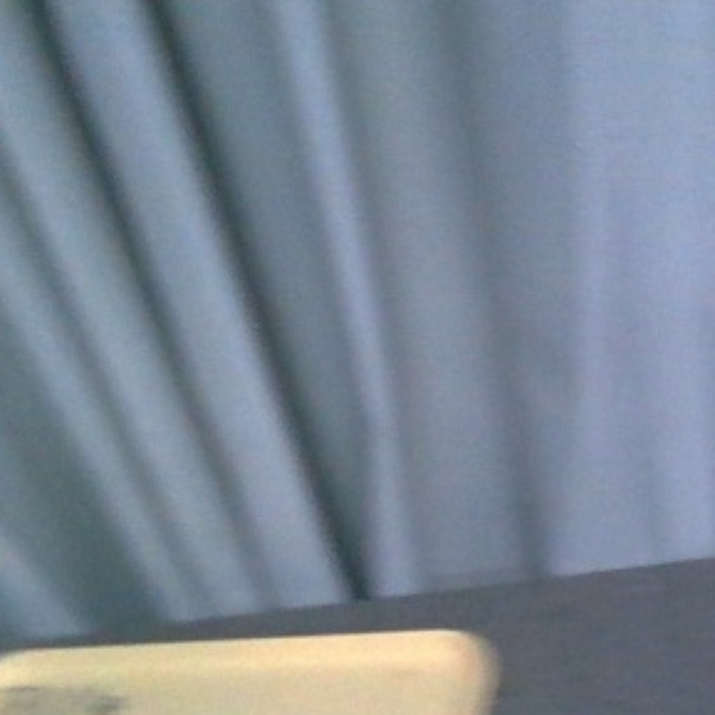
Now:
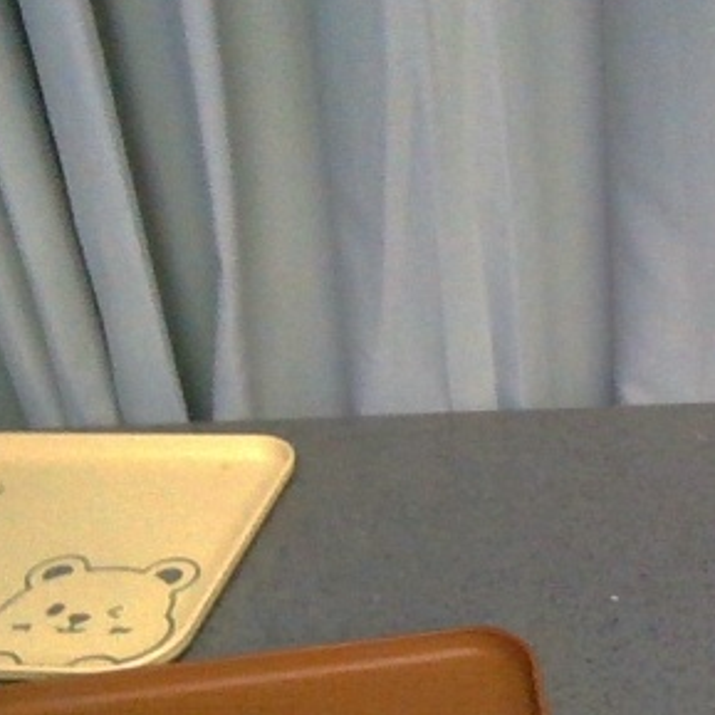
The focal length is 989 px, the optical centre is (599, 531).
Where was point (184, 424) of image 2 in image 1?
[346, 607]
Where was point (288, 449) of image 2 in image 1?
[479, 646]
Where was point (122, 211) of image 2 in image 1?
[250, 375]
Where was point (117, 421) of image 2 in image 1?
[265, 607]
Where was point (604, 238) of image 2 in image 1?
out of view
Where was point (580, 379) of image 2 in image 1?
out of view
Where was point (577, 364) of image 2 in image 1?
out of view
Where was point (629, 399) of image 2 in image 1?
out of view
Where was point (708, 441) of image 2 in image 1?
out of view
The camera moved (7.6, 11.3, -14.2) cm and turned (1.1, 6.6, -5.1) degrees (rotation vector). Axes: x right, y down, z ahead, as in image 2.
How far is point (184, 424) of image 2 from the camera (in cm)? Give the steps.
Match in image 1: (346, 607)
Lens distortion: small
Without the rotation = (346, 607) rotated by (-1.1, -6.6, 5.1) degrees = (213, 600)
Disparity in y = 600 - 424 = 176 px
Pixels from centre = 600 - 531 = 69 px
Depth = (focal length * move down - pixels from centre * move ahead) / disparity = (989 * 11.3 - 69 * (-14.2)) / 176 = (11175.7 - (-979.8)) / 176 = 12155.5 / 176 = 69.1 cm
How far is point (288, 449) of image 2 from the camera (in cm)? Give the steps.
Match in image 1: (479, 646)
Lens distortion: small
Without the rotation = (479, 646) rotated by (-1.1, -6.6, 5.1) degrees = (350, 651)
Disparity in y = 651 - 449 = 202 px
Pixels from centre = 651 - 531 = 120 px
Depth = (focal length * move down - pixels from centre * move ahead) / disparity = (989 * 11.3 - 120 * (-14.2)) / 202 = (11175.7 - (-1704)) / 202 = 12879.7 / 202 = 63.8 cm
